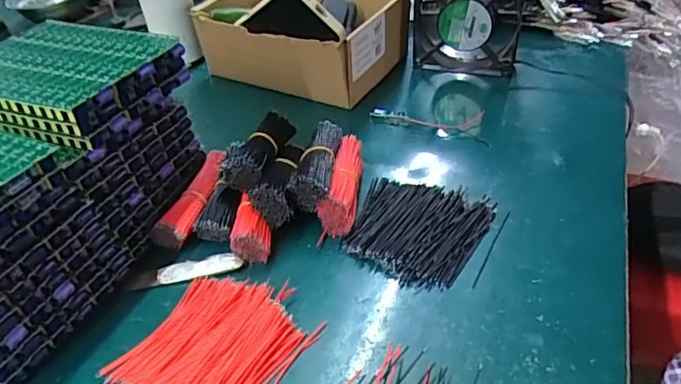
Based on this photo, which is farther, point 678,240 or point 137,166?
point 678,240

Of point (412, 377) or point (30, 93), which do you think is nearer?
point (412, 377)

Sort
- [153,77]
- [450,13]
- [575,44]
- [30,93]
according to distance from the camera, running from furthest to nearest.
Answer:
1. [575,44]
2. [450,13]
3. [153,77]
4. [30,93]

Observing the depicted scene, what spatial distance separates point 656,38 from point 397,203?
0.46 metres

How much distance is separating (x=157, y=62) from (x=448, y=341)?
0.29 meters

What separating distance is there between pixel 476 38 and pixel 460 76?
4.8 cm

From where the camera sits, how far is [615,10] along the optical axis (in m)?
0.67

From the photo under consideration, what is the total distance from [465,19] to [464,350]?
39.3 cm

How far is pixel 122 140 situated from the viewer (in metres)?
0.39

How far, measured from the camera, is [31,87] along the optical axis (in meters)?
0.36

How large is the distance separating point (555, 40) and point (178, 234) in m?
0.54

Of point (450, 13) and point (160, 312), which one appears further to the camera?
point (450, 13)

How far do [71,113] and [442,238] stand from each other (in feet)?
0.92

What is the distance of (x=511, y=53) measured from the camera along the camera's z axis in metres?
0.59

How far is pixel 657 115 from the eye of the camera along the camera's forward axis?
78.6cm

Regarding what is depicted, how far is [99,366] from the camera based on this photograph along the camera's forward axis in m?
0.35

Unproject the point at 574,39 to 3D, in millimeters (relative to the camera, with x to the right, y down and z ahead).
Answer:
(299, -194, 662)

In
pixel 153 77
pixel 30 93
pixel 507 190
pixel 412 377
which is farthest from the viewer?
pixel 507 190

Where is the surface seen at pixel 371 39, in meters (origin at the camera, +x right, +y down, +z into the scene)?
(0.034, -0.168, 0.571)

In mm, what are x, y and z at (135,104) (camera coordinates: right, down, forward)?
(-154, -66, 392)

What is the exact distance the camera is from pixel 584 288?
1.194ft

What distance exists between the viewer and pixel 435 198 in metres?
0.44

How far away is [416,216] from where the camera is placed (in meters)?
0.42
